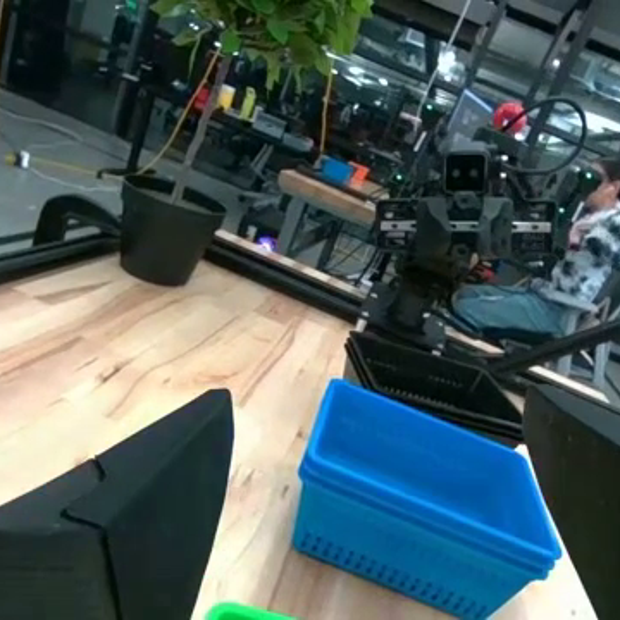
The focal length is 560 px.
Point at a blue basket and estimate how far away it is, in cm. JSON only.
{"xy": [422, 515], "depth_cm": 29.7}
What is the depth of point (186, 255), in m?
0.625
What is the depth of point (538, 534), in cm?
32.7
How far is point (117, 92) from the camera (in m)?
4.485
